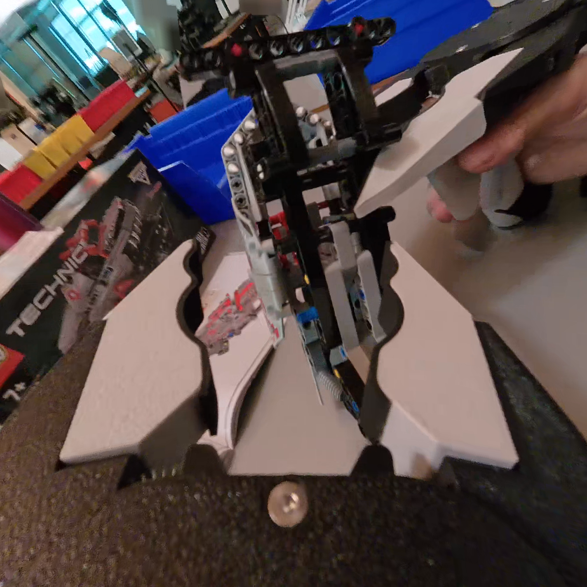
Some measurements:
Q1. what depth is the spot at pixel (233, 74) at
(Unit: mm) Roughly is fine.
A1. 114

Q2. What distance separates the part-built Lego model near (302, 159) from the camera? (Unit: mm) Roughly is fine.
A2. 118

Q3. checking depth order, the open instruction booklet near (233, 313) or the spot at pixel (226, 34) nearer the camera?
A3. open instruction booklet near (233, 313)

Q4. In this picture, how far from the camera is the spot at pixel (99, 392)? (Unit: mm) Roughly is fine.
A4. 72

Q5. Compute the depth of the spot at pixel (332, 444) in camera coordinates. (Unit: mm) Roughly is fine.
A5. 207

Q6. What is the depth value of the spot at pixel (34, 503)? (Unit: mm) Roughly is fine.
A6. 55

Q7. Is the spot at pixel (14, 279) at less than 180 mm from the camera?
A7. no

